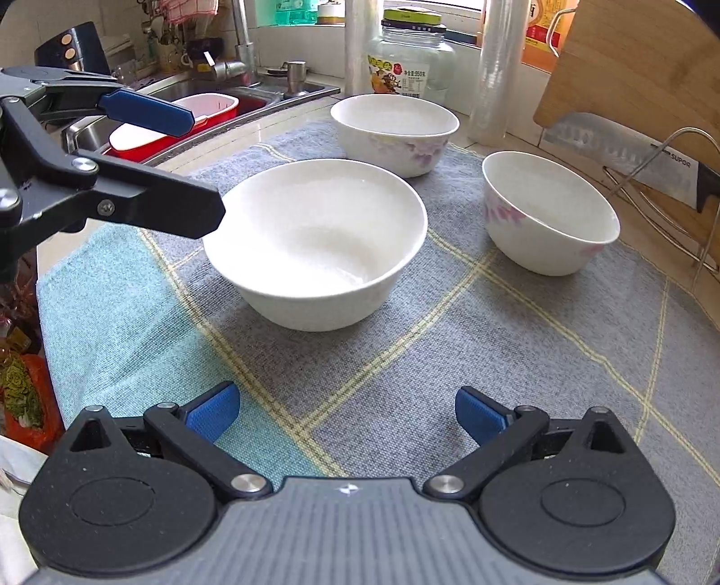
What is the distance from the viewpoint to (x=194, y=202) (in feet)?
0.301

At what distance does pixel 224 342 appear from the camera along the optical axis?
176 millimetres

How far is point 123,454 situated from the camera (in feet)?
0.175

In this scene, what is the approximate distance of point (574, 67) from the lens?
8.54 inches

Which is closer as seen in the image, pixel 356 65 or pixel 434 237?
pixel 434 237

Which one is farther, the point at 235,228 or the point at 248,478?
the point at 235,228

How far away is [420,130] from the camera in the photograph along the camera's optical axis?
0.947 feet

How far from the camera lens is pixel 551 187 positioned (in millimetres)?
224

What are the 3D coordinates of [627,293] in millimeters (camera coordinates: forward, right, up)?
(201, 226, 12)

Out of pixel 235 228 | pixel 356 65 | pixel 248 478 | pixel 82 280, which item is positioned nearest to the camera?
pixel 248 478

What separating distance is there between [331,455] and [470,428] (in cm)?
6.5

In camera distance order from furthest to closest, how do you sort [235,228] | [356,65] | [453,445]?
[356,65]
[235,228]
[453,445]

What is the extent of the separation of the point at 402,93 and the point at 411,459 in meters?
0.400

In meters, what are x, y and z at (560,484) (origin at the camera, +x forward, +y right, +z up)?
(0.046, 0.039, -0.032)

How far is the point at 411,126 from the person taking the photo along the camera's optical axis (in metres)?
0.292

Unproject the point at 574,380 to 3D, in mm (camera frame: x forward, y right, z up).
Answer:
(162, 134, -42)

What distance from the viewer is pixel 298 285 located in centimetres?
19.4

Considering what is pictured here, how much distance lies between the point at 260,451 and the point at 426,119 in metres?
0.309

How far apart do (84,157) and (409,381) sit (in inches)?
6.50

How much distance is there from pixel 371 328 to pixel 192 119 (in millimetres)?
160

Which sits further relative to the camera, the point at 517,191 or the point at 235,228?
the point at 517,191

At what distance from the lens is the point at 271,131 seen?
357 millimetres

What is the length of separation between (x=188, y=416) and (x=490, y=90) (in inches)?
15.88
